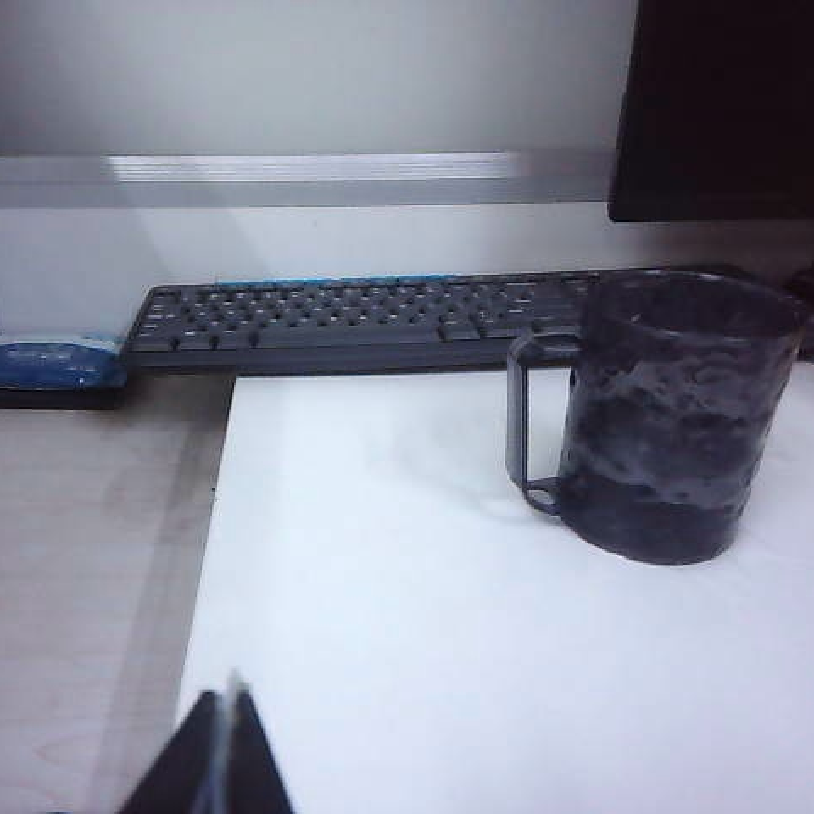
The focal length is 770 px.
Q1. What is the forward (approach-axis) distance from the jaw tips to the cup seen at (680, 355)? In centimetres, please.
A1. 18.0 cm in the pointing direction.

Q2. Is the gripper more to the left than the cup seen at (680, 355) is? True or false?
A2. true

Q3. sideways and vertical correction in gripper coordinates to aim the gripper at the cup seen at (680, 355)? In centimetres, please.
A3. It's 13.8 cm right and 3.4 cm down.

